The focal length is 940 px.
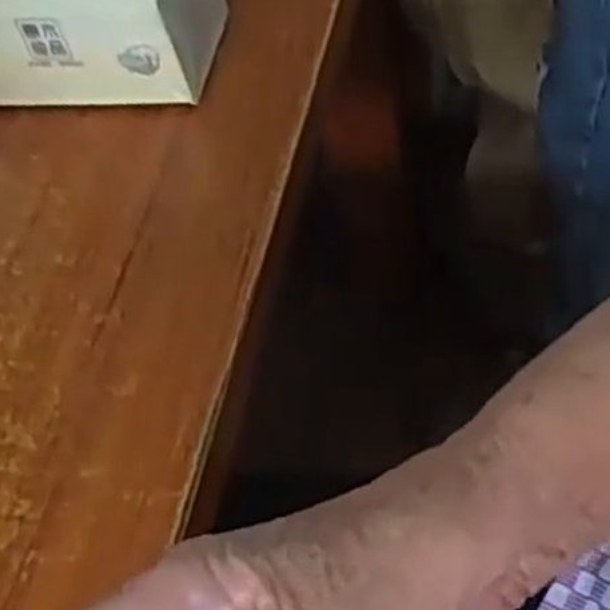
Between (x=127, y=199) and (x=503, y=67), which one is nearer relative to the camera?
(x=127, y=199)

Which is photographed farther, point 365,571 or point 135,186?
point 135,186

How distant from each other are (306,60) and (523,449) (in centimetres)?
32.7

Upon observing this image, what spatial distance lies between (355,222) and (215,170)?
47.4 cm

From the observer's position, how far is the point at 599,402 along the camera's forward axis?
0.236 meters

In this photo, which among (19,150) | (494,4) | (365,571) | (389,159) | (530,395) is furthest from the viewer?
(389,159)

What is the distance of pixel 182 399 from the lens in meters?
0.391

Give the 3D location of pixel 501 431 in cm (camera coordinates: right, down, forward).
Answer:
(5.0, 3.2, 23.4)

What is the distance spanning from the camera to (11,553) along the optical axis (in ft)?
1.176

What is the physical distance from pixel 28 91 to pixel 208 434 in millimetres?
239

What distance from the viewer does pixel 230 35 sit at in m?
0.537

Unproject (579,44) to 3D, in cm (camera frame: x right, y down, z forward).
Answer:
(21.7, -20.4, 74.8)

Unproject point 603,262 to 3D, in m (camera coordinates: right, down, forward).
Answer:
(0.256, -0.037, 0.795)

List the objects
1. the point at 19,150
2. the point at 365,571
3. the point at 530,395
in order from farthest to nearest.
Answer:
the point at 19,150 > the point at 530,395 > the point at 365,571

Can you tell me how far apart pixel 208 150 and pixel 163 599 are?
12.05 inches

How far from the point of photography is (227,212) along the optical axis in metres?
0.460

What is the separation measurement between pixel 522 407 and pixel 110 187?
301 millimetres

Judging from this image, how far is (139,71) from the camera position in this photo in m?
0.492

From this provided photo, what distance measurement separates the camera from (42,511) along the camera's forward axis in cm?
36.8

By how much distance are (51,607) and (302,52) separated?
0.311 meters

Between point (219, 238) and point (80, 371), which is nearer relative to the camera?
point (80, 371)

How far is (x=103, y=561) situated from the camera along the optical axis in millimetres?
349

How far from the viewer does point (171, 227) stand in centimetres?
46.4
